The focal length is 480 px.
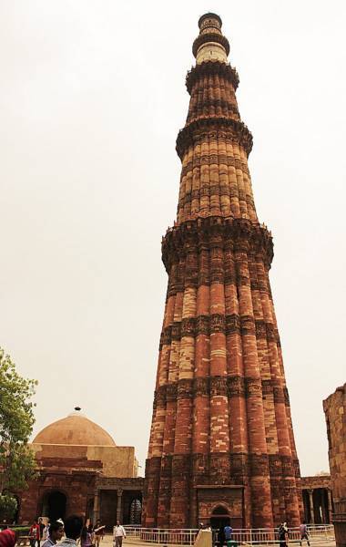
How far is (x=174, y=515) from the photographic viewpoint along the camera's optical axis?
21625 millimetres

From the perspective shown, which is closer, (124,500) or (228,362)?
(228,362)

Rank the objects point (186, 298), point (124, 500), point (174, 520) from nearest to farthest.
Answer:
1. point (174, 520)
2. point (186, 298)
3. point (124, 500)

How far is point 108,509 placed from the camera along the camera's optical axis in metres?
33.7

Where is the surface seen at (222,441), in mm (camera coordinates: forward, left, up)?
(22609, -2323, -7864)

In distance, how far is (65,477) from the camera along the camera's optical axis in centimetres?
3397

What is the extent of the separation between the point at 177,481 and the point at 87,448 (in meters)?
17.6

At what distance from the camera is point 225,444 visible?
74.1ft

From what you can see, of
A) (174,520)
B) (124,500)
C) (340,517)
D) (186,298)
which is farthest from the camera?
(124,500)

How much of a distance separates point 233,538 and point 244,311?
36.9 ft

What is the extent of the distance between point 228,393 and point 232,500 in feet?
16.2

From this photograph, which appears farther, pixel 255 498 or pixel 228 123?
pixel 228 123

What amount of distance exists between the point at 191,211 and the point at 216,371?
11.8m

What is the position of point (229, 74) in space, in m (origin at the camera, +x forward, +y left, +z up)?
(39.41, -4.64, 16.23)

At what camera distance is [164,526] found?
21.9 meters

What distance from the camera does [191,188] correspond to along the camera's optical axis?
109 feet

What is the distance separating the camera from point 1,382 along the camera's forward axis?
962 inches

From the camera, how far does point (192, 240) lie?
97.7 ft

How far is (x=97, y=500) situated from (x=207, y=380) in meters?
15.1

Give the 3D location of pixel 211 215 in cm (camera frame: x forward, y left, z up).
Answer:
(2991, -240, 358)

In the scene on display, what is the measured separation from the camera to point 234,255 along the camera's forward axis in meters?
29.1

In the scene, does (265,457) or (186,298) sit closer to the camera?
(265,457)

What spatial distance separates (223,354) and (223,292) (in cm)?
385
